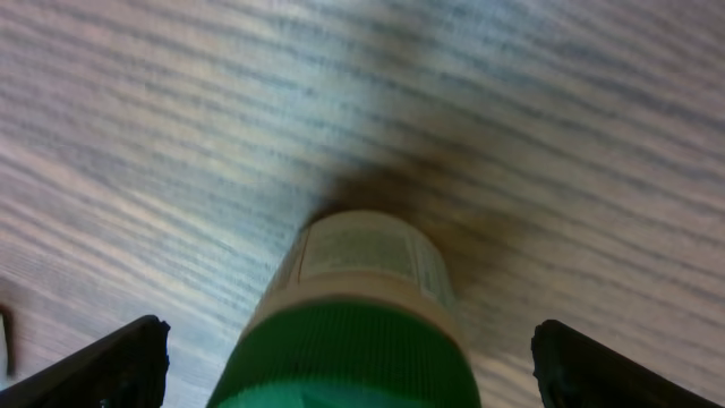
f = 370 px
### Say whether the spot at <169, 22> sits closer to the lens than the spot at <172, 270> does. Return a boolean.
True

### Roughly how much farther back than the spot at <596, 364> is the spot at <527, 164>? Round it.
6 cm more distance.

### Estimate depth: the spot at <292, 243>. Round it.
Looks like 15 cm.

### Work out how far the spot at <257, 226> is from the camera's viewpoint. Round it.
I'd say 15 cm.

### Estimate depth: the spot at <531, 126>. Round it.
Its depth is about 13 cm.

